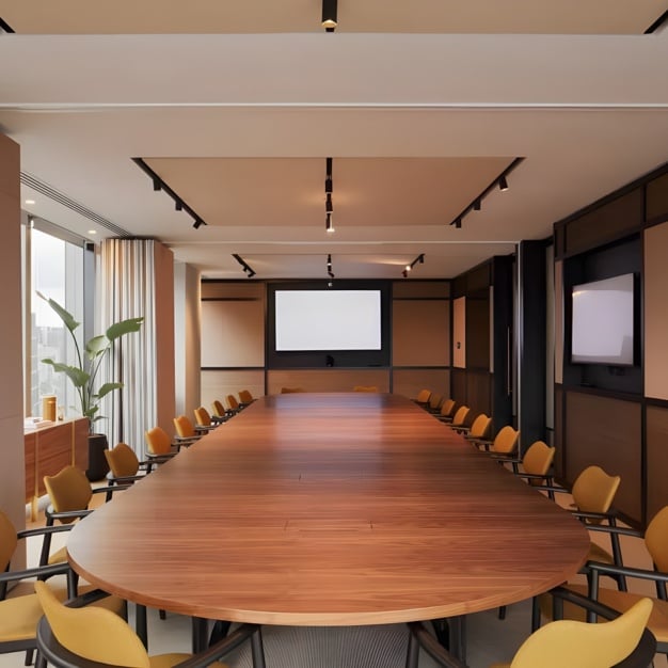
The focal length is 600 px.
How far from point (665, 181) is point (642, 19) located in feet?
7.76

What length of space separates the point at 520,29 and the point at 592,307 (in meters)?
3.86

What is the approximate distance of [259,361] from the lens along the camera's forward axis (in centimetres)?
1245

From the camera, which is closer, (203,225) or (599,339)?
(599,339)

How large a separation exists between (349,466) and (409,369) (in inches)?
372

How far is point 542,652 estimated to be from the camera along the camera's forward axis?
1.36 m

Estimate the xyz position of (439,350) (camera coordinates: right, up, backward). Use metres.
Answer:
(2.19, -0.34, -12.55)

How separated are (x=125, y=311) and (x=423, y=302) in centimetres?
684

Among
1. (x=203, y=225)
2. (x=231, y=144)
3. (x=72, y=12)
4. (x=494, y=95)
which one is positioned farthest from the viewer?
(x=203, y=225)

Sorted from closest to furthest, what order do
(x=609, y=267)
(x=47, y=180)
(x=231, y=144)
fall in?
1. (x=231, y=144)
2. (x=47, y=180)
3. (x=609, y=267)

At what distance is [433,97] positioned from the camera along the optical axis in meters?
3.13

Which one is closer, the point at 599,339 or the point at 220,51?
the point at 220,51

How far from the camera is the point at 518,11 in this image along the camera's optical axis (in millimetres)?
2352

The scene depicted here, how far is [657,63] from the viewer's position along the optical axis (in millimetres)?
2762

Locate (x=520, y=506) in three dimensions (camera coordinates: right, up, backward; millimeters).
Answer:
(751, -695, -2430)

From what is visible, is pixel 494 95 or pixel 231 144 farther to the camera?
pixel 231 144

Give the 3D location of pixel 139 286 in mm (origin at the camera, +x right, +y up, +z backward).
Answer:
(-2411, 588, -7457)

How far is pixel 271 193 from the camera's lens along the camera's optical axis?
212 inches

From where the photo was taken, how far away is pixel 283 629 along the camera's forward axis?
118 inches

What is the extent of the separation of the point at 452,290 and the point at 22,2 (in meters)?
10.9

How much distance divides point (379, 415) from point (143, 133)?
3.04 metres

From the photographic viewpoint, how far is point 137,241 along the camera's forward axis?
7484 mm

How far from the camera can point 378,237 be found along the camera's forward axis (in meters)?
7.53
